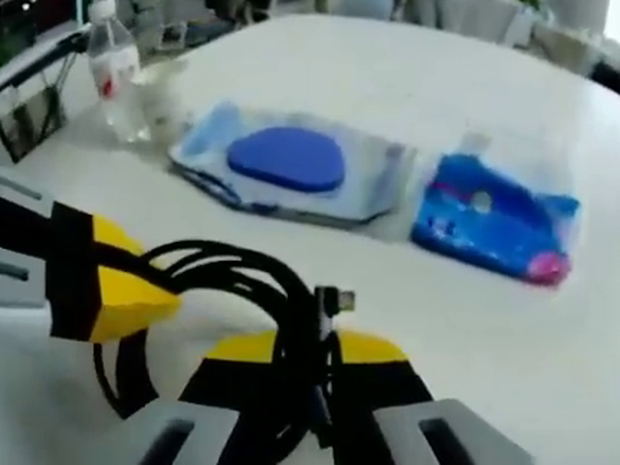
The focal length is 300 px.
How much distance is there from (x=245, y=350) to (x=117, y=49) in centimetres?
32.7

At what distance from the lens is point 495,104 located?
1.180 feet

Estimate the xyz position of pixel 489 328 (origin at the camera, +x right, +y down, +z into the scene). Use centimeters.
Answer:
(11.2, 6.4, 16.1)

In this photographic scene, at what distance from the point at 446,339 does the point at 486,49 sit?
771 mm

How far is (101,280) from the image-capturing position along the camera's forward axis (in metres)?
0.093

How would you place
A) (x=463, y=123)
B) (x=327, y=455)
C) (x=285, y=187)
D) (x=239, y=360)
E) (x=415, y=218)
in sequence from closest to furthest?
(x=239, y=360)
(x=327, y=455)
(x=415, y=218)
(x=285, y=187)
(x=463, y=123)

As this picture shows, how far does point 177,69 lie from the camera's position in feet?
0.904

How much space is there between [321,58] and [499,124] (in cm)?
32.8

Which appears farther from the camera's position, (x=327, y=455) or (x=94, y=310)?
(x=327, y=455)

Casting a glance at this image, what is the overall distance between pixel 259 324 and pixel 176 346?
53 mm

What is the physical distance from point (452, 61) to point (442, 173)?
449 mm

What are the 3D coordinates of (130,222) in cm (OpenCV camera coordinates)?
(-15.4, -0.5, 22.9)

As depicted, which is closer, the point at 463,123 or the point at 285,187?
the point at 285,187

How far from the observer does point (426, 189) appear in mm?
211

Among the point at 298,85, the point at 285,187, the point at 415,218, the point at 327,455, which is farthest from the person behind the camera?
the point at 298,85

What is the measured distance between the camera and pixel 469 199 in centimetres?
21.0

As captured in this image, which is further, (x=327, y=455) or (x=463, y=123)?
(x=463, y=123)

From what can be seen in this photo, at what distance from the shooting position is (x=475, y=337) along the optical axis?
159mm

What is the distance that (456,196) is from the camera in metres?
0.211

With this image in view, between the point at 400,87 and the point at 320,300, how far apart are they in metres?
0.376

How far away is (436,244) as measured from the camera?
0.200 metres

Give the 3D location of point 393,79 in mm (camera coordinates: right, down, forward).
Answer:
(129, -227, 407)

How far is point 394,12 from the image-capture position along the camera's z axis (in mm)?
1942
